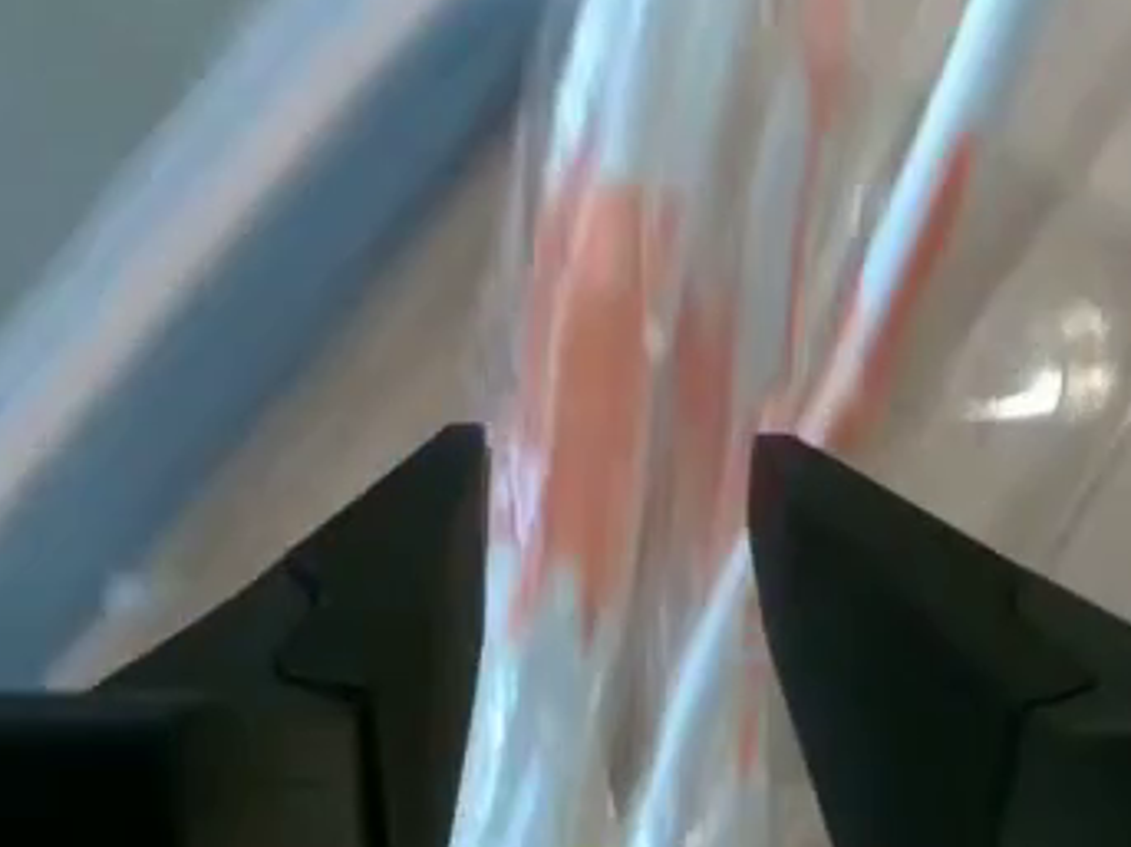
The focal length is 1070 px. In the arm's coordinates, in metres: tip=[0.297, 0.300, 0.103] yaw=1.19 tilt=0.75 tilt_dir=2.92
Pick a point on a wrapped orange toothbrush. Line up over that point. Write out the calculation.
Wrapped orange toothbrush: pixel (605, 374)
Going straight down, the gripper lands at: (646, 554)
Offset right in the image: about -0.004 m
Offset up in the image: about 0.021 m
Image right, in the arm's axes = (cos(yaw), sin(yaw)) = (cos(1.19), sin(1.19)) = (0.372, 0.928)
Image up, in the arm's axes = (-sin(yaw), cos(yaw)) = (-0.928, 0.372)
Move = offset right * image right + offset up * image up = -0.004 * (0.372, 0.928) + 0.021 * (-0.928, 0.372) = (-0.021, 0.004) m
Target = tip + move = (0.297, 0.300) + (-0.021, 0.004) = (0.276, 0.304) m
Distance to move = sqrt((-0.021)^2 + 0.004^2) = 0.021 m
Lined up already (within 0.02 m)? 0.021 >= 0.02, so no
